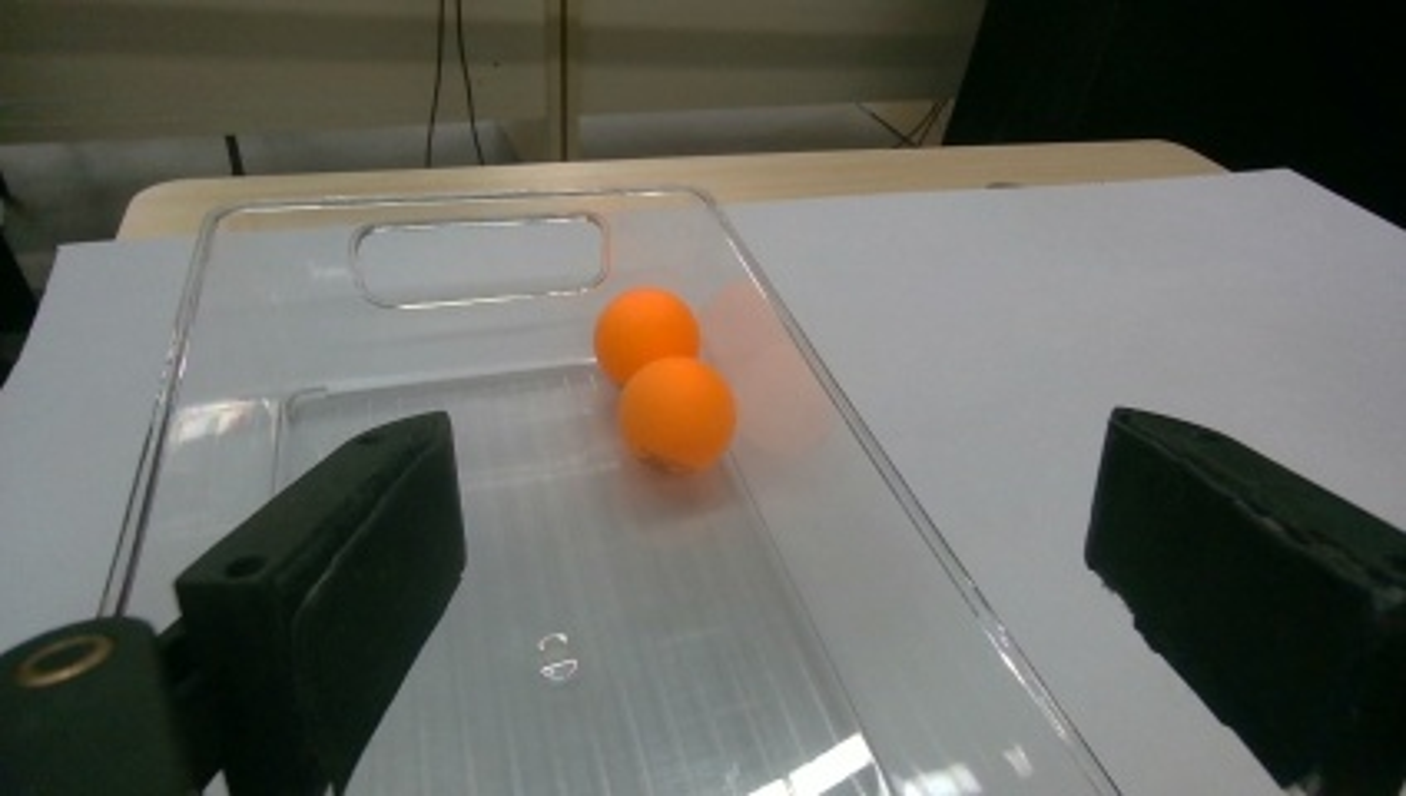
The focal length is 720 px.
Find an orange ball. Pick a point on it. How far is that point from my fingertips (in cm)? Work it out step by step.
Where the fingertips would meet: pixel (764, 446), depth ≈ 11.4 cm
Orange ball: pixel (648, 323), depth ≈ 25.8 cm
Forward = object depth − fingertip depth = 25.8 − 11.4 = 14.4 cm
Right of the fingertips ≈ -2.9 cm
Down from the fingertips ≈ -3.4 cm
Straight-line distance = √(forward² + right² + down²) = √(14.4² + (-2.9)² + (-3.4)²) = 15.1 cm
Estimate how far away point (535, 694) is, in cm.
19.7
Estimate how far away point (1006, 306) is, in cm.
37.0
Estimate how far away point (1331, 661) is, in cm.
6.1
